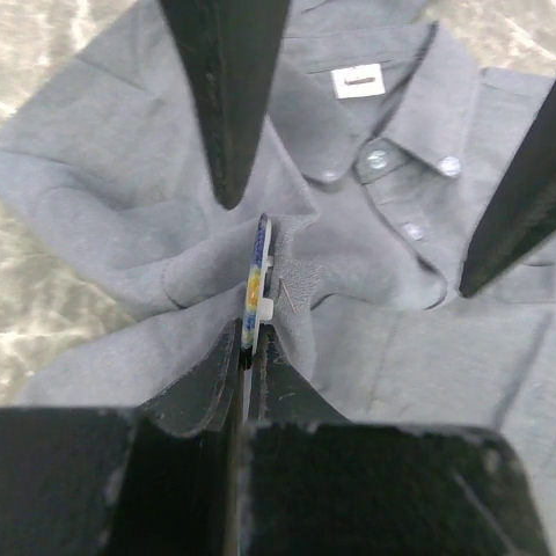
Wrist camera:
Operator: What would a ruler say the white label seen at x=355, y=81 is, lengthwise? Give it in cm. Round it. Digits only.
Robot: 3
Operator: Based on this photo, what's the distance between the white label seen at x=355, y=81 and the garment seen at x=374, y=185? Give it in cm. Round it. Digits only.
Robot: 8
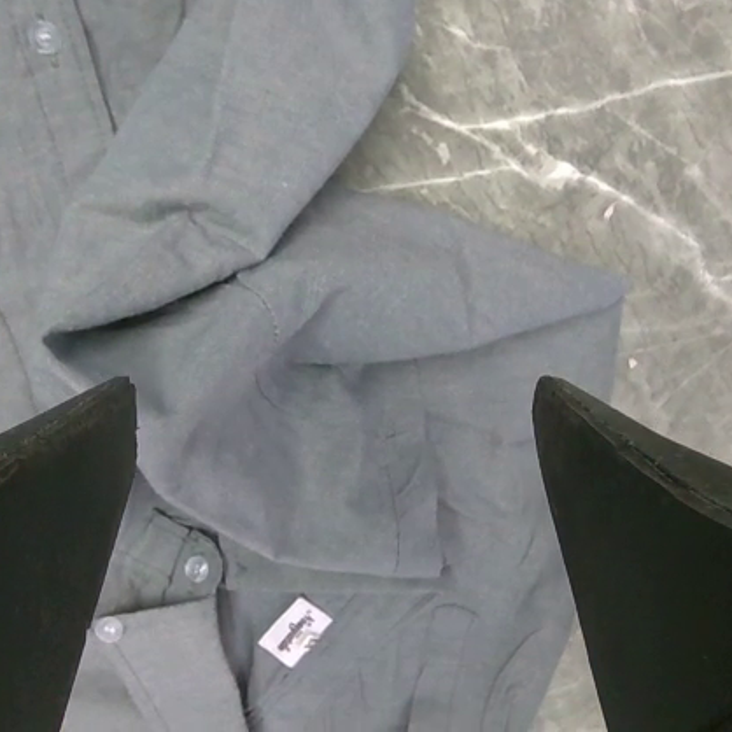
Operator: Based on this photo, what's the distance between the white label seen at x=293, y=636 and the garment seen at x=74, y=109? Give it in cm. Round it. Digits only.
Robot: 26
